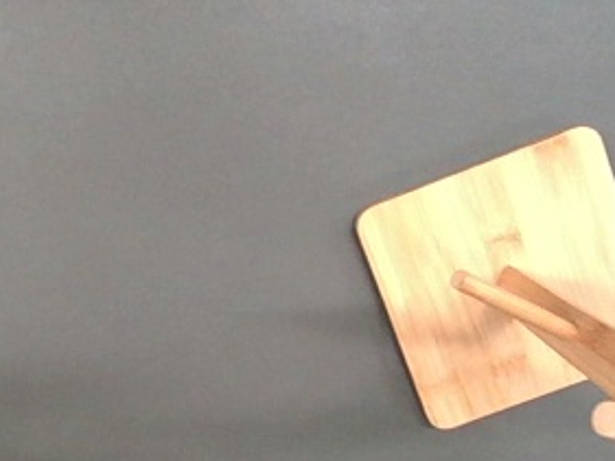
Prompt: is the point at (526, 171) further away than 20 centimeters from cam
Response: yes

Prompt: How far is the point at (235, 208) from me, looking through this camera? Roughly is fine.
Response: 56 centimeters

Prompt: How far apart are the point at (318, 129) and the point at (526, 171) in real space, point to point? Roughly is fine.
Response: 13 centimeters

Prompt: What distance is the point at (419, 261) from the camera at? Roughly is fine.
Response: 56 centimeters

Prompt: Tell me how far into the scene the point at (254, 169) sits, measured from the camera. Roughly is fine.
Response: 55 centimeters

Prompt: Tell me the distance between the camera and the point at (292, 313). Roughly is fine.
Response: 57 centimeters

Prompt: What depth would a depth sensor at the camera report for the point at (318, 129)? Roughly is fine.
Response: 56 centimeters

